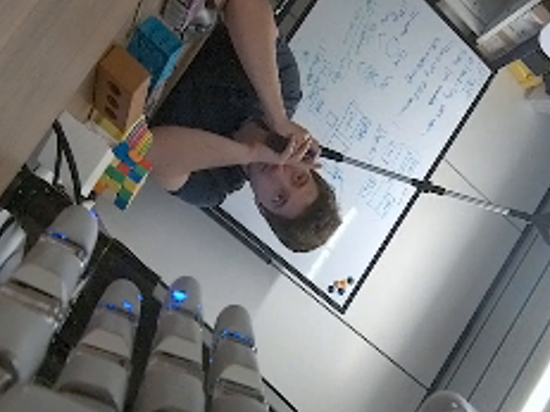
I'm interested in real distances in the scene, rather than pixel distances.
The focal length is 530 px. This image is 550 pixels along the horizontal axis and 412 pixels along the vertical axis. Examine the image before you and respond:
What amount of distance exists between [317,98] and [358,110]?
0.178 metres

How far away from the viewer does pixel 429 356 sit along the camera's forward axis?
2.487m

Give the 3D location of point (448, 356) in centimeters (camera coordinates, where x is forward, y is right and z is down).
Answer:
(250.9, 85.3, 68.6)

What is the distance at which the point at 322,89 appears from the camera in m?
2.235

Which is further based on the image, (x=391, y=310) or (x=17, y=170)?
(x=391, y=310)

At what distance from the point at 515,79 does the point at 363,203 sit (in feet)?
3.629

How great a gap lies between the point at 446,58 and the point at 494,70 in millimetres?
247

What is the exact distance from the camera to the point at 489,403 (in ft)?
6.808

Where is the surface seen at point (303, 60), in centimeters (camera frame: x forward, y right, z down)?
(222.5, 11.4, -51.8)

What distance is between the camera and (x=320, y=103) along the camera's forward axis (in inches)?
87.68

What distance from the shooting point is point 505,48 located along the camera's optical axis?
2.516 meters

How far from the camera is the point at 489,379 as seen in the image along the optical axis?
7.123ft

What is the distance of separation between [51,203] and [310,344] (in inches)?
76.38

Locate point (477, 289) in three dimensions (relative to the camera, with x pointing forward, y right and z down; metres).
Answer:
(2.575, 1.000, 0.389)

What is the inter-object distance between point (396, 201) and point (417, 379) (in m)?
0.831

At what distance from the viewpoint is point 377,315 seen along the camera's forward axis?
244.0cm

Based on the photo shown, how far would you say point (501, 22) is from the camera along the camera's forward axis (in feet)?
7.664

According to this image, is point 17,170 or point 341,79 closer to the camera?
point 17,170

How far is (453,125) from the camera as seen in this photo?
2360 mm

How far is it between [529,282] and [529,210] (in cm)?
47.0

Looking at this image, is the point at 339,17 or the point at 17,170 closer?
the point at 17,170
